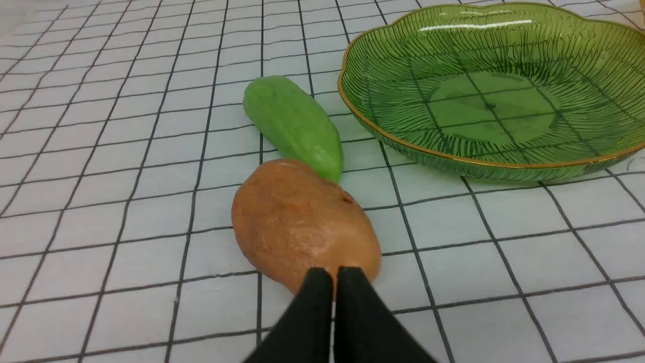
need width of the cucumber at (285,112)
Around 4.3 cm.
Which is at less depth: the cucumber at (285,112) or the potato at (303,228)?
The potato.
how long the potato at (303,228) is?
Around 8.9 cm.
